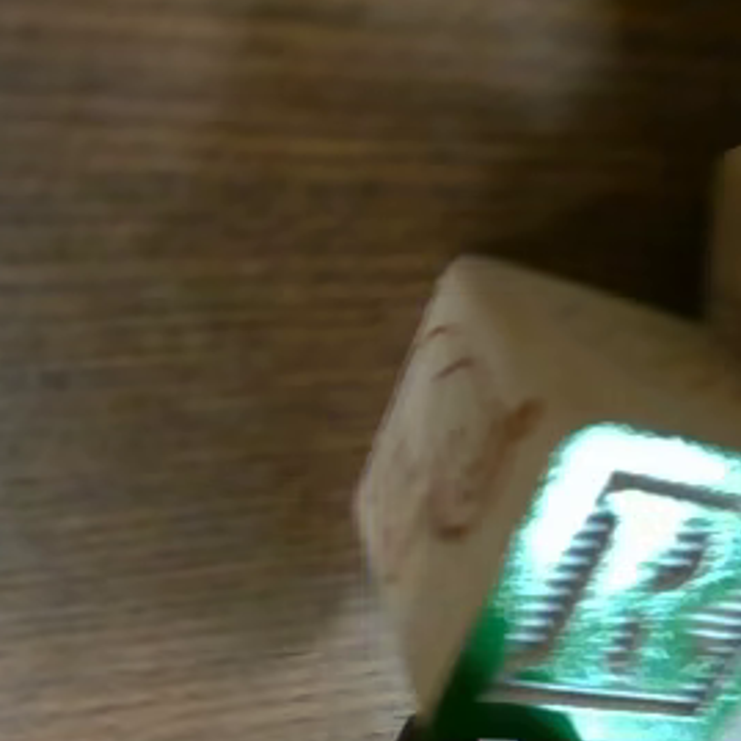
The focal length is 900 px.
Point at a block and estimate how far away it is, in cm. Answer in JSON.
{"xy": [610, 513], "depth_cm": 6.4}
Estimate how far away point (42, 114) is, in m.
0.07
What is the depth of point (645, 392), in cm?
6.8
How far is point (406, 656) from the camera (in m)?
0.08
